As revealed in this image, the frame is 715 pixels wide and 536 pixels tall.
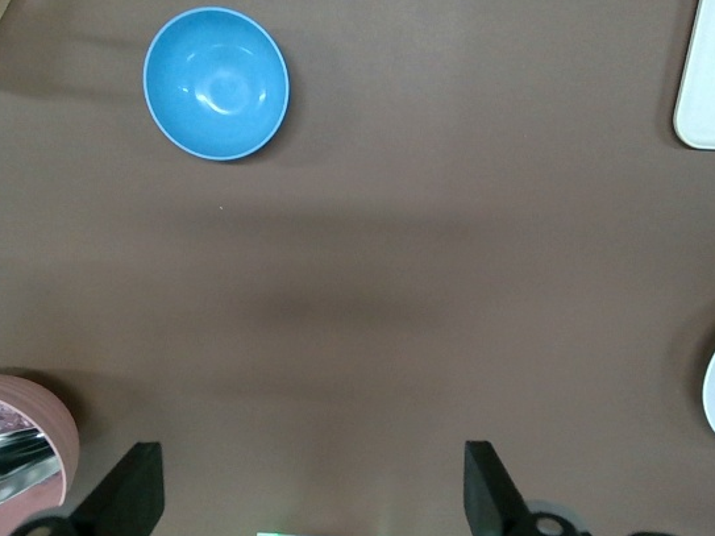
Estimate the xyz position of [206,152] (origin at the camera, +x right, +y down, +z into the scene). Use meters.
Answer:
(-0.149, -0.114, 0.495)

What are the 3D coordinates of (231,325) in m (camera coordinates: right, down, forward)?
(-0.146, 0.067, 0.589)

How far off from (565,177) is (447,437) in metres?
0.339

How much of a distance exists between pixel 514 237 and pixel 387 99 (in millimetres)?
202

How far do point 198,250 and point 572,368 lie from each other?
45.4cm

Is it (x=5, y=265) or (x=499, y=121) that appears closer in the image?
(x=499, y=121)

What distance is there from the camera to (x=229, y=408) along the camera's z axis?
0.622m

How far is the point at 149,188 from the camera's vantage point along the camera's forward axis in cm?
54.2

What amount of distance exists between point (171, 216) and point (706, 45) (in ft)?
1.878

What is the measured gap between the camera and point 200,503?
66.4 centimetres

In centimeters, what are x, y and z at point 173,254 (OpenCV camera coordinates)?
(-20.6, -1.5, 56.4)

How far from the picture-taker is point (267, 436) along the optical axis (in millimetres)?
633

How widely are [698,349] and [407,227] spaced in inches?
14.81

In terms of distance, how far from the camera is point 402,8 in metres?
0.491

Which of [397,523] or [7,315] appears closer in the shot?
[7,315]

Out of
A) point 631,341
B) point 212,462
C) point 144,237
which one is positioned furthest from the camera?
point 212,462

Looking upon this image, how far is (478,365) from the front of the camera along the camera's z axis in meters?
0.605

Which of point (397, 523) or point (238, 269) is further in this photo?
point (397, 523)

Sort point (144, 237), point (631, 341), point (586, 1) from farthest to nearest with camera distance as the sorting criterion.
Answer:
1. point (631, 341)
2. point (144, 237)
3. point (586, 1)

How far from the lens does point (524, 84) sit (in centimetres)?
51.3

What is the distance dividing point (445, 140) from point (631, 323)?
30.5 centimetres

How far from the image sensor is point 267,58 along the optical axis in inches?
18.80

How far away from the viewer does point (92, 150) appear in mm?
529
